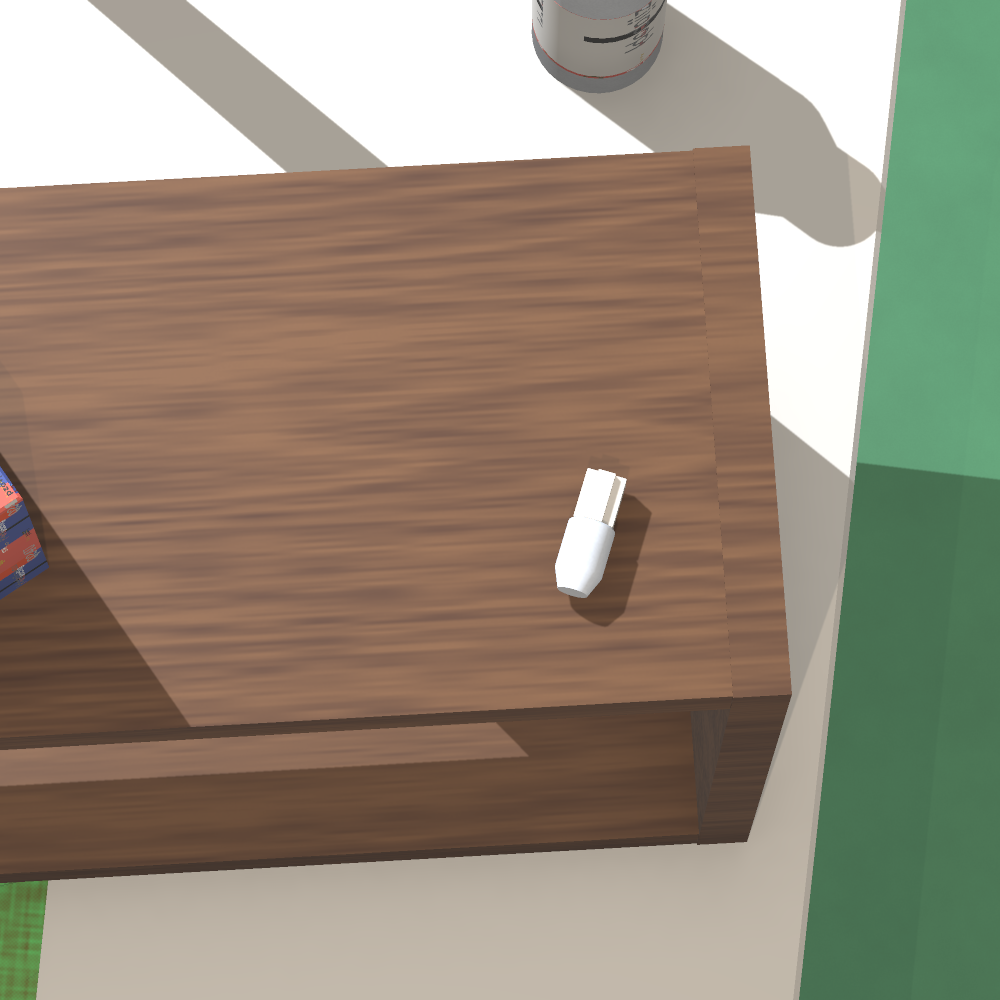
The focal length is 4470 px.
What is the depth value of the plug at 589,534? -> Approximately 1.27m.
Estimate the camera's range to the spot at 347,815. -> Looks like 1.47m.
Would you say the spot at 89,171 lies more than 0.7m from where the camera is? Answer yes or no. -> Yes
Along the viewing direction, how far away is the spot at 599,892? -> Estimated at 1.48m.
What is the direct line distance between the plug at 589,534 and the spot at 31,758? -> It comes to 0.29m.
